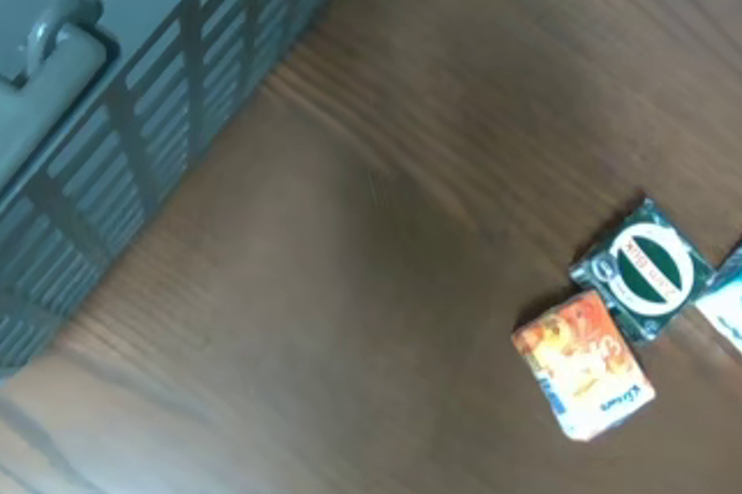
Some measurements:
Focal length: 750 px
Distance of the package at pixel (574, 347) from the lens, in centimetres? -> Its depth is about 42.9 centimetres.
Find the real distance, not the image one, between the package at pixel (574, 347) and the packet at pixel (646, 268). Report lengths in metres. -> Best guess: 0.071 metres.
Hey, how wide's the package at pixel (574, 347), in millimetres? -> Just about 54 millimetres.
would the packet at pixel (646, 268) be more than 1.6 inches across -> yes
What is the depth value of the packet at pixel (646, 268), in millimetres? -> Around 449 millimetres.
